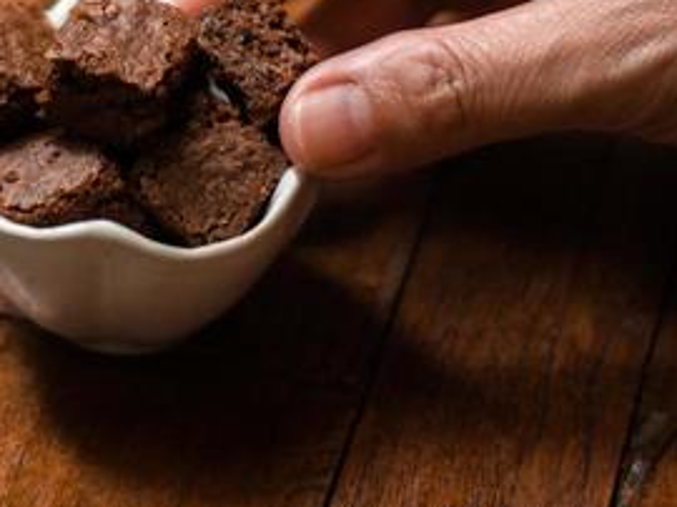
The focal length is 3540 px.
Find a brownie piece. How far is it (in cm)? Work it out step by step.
Pixel: (206, 174)
Endpoints: (154, 219), (259, 131)
Apparent span = √((259 − 154)² + (219 − 131)²) = 137 px
True span ≈ 2.7 cm
Depth = focal length × true span / apparent span = 3540 × 2.7 / 137 = 69.8 cm
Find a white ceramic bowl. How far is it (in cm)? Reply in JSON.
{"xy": [106, 254], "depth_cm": 69.3}
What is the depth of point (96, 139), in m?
0.702
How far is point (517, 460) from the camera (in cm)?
72.0
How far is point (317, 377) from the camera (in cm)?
73.4
